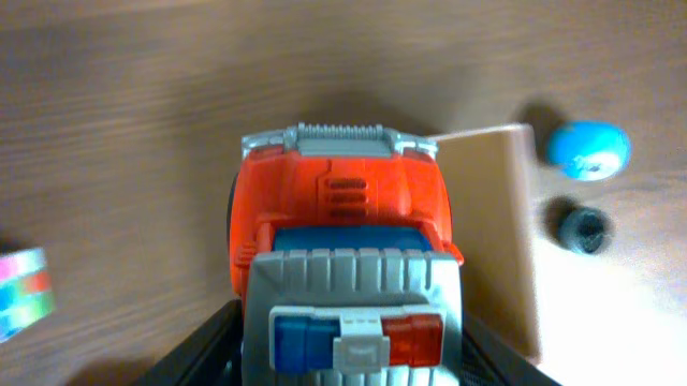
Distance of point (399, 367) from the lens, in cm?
6.9
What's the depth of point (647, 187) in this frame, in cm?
39.8
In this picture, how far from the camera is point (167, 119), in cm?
30.0
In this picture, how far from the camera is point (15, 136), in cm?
27.9
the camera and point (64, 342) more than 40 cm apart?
No
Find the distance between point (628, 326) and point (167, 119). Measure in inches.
21.5
